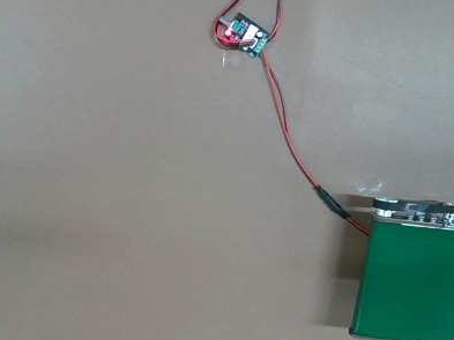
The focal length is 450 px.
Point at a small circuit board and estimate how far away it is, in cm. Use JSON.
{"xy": [245, 32], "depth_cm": 55.4}
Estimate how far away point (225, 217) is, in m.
0.603
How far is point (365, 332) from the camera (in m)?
0.558
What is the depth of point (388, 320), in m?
0.555
